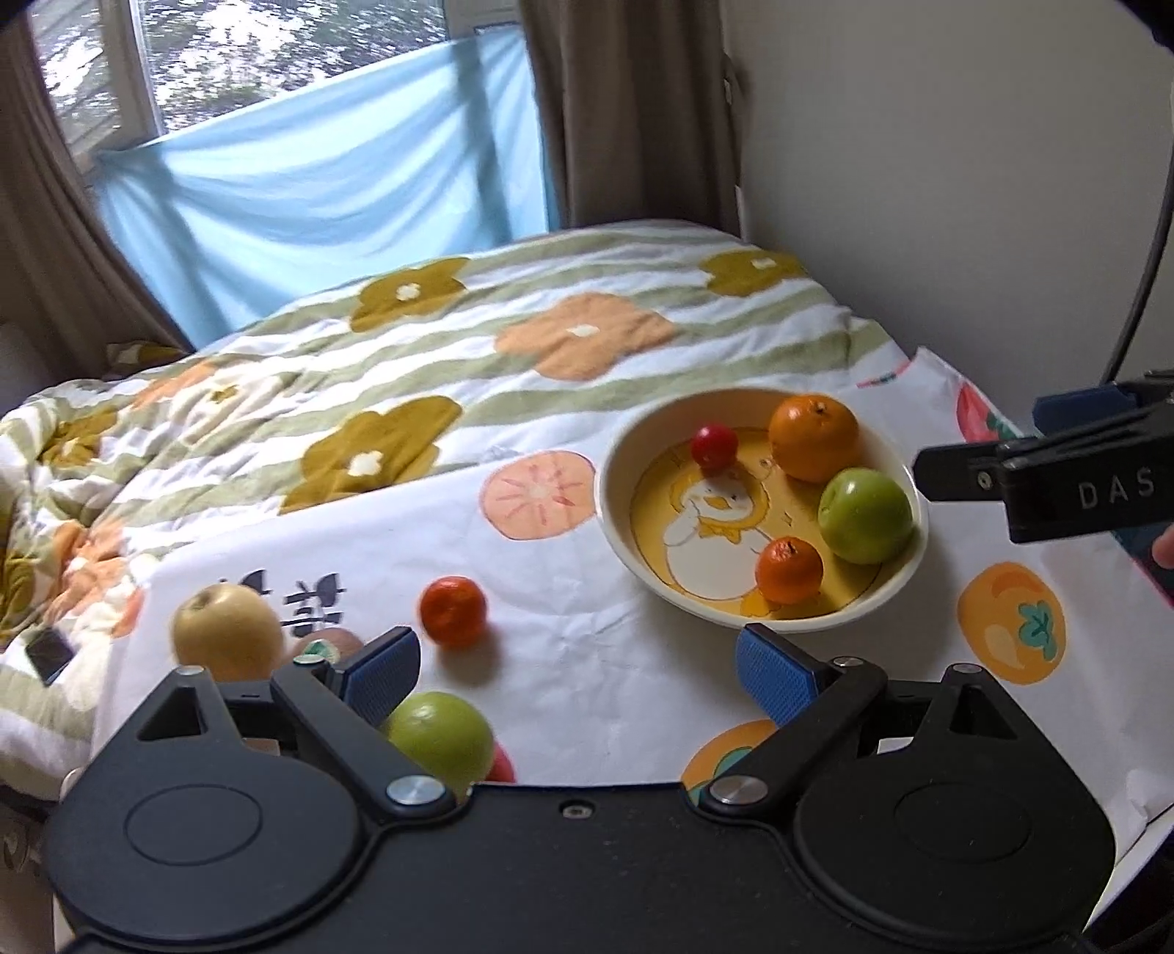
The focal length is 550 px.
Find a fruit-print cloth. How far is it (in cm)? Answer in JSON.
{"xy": [588, 661], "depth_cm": 27.9}
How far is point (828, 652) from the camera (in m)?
0.26
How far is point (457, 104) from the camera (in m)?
1.17
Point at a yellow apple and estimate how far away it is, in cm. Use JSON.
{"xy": [226, 632], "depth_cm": 25.2}
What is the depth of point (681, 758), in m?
0.24
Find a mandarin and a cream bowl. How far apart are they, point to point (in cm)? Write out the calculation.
Mandarin: pixel (453, 610), depth ≈ 27.8 cm
Cream bowl: pixel (611, 507), depth ≈ 31.3 cm
Offset in the image plane ≈ 10.0 cm
Depth offset = 31.3 - 27.8 = 3.5 cm
Straight-line distance = √(offset in the image plane² + depth offset²) = √(10.0² + 3.5²) = 10.6 cm
